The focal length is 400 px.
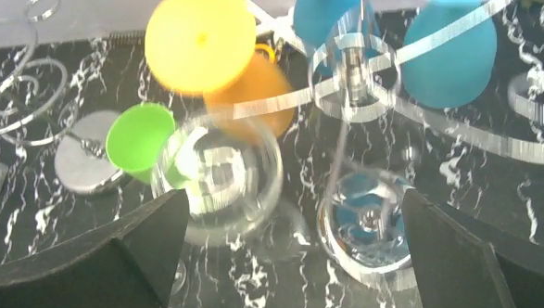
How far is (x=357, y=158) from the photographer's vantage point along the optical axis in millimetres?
562

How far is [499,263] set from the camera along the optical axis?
0.07 metres

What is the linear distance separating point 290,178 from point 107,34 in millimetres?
468

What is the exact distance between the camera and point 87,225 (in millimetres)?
618

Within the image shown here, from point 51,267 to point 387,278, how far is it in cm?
47.0

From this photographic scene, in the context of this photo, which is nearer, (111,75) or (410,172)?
(410,172)

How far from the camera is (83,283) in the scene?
0.270ft

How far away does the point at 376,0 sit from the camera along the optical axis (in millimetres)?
644

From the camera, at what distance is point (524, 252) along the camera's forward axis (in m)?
0.08

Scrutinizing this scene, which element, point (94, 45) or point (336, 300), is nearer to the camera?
point (336, 300)

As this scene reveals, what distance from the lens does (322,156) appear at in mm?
576

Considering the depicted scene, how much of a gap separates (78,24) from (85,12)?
0.146 feet

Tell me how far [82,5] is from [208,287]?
0.52m

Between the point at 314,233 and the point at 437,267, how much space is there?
1.421 feet

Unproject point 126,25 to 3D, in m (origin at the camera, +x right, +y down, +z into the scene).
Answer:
(-0.266, -0.236, 0.750)

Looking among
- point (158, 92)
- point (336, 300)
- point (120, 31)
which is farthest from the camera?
point (120, 31)

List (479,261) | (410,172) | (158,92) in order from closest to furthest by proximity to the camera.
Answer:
(479,261)
(410,172)
(158,92)

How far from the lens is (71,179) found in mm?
639

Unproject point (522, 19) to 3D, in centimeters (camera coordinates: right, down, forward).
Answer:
(38.9, -20.8, 58.9)

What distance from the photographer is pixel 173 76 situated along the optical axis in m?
0.26

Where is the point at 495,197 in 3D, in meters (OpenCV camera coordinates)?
(0.288, 0.056, 0.498)

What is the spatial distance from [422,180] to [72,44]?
26.90 inches

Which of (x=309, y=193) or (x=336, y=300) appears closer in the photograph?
(x=336, y=300)
